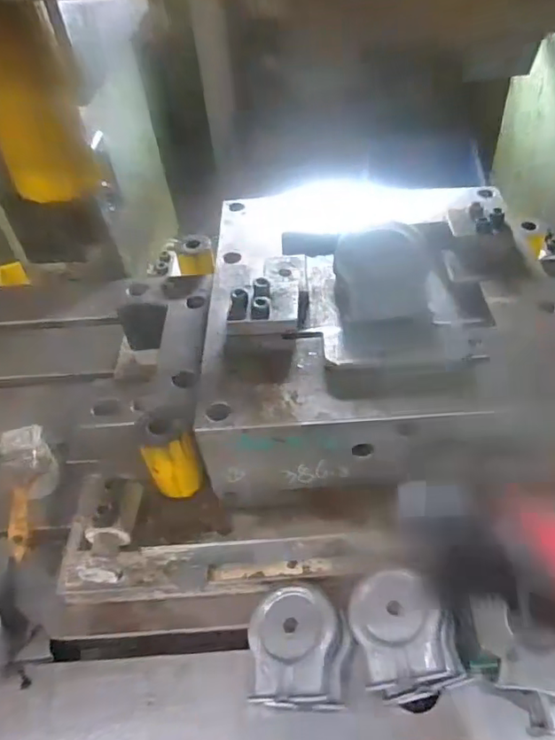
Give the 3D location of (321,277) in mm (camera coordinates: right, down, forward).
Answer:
(53, -109, 637)

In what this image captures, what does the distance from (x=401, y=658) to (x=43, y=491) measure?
1.609 ft

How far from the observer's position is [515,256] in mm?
598

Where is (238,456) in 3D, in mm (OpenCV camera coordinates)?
(-36, 84, 518)

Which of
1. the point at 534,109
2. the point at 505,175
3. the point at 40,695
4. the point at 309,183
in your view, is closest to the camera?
the point at 40,695

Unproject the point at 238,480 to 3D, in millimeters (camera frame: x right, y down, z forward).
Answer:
(-39, 111, 535)

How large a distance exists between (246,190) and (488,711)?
141.7 cm

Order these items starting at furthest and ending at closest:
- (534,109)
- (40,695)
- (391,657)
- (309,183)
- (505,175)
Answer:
(309,183), (505,175), (534,109), (40,695), (391,657)

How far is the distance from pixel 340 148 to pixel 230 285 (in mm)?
1052

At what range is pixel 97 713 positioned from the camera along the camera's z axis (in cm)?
57.3

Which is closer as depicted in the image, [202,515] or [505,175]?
[202,515]

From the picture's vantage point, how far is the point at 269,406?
0.488 meters

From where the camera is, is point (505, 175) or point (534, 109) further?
point (505, 175)

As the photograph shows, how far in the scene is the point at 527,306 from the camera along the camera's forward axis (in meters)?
0.548

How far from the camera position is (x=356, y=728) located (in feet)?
1.827

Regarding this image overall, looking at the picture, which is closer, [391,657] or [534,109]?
[391,657]

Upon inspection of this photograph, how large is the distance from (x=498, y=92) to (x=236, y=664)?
4.743 feet

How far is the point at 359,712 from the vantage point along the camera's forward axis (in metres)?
0.563

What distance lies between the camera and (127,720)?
56.5 centimetres

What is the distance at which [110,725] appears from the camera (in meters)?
0.568

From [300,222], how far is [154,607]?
525mm

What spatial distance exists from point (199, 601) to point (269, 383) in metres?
0.351

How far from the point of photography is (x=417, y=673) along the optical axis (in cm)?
50.9
